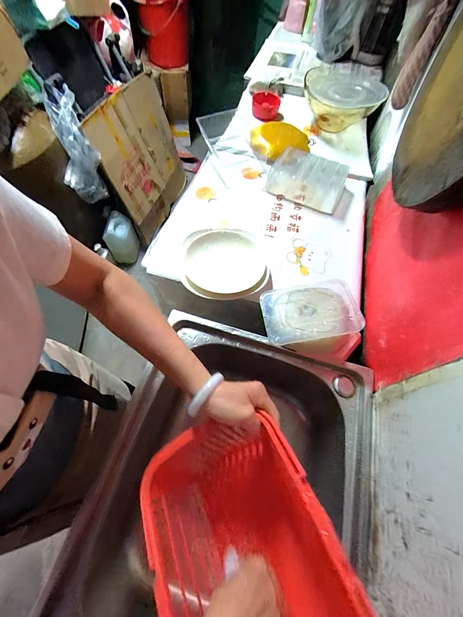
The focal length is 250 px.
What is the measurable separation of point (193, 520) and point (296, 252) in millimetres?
546

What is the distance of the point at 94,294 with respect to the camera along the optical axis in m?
0.325

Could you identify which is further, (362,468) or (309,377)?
(309,377)

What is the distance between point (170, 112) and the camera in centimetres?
172.8

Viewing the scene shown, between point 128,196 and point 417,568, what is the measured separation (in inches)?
57.98

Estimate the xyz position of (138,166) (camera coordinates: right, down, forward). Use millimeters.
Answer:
(-472, -720, 1290)

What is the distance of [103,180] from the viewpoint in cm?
112.7

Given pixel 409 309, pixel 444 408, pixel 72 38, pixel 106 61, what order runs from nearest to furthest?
pixel 444 408
pixel 409 309
pixel 72 38
pixel 106 61

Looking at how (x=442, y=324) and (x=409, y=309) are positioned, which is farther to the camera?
(x=409, y=309)

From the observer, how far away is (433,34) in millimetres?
563

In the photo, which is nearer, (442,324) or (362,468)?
(442,324)

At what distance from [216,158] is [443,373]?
75.1 centimetres

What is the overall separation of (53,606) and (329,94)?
1223 mm

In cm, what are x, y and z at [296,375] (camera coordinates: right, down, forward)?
(12.2, 12.7, 48.0)

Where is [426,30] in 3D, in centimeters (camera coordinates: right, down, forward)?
(43.1, -61.6, 56.3)

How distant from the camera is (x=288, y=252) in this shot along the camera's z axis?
609mm

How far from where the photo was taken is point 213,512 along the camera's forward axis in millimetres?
387

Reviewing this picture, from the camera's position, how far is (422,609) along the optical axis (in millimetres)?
245

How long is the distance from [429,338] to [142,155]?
4.709 feet

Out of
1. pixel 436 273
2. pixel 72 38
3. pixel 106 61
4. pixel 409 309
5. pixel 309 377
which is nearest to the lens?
pixel 436 273

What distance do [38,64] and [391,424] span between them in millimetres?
1686

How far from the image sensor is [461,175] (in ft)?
0.946

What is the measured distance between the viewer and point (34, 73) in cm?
94.0
